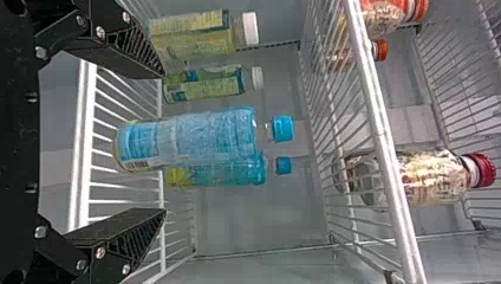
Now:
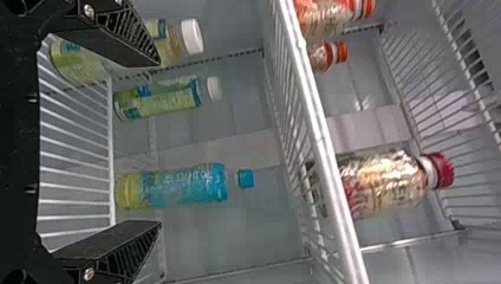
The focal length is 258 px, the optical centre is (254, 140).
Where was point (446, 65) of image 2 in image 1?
[483, 71]
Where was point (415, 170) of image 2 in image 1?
[460, 169]
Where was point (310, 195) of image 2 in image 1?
[346, 185]
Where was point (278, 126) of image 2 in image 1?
[310, 117]
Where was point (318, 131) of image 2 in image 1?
[381, 127]
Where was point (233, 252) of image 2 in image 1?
[259, 234]
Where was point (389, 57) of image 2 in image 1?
[423, 58]
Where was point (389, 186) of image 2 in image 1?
[435, 181]
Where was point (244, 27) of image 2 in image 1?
[285, 20]
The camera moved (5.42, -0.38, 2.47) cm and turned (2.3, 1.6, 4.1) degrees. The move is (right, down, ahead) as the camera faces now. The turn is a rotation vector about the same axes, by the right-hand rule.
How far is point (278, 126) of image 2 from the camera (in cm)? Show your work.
Same point in image 1: (310, 117)
Lens distortion: small
With the camera's turn undone = (310, 117) rotated by (-2.3, -1.6, -4.1) degrees = (301, 124)
Disparity in x = 301 - 278 = 23 px
Pixels from centre = 301 - 254 = 47 px
Depth = (focal length · move right - pixels from centre · move ahead) / disparity = (258 · 5.42 - 47 · 2.47) / 23 = (1398.36 - 116.09) / 23 = 1282.27 / 23 = 55.8 cm
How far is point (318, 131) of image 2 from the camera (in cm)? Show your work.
Same point in image 1: (381, 127)
Lens distortion: small
With the camera's turn undone = (381, 127) rotated by (-2.3, -1.6, -4.1) degrees = (371, 129)
Disparity in x = 371 - 318 = 53 px
Pixels from centre = 371 - 254 = 117 px
Depth = (focal length · move right - pixels from centre · move ahead) / disparity = (258 · 5.42 - 117 · 2.47) / 53 = (1398.36 - 288.99) / 53 = 1109.37 / 53 = 20.9 cm
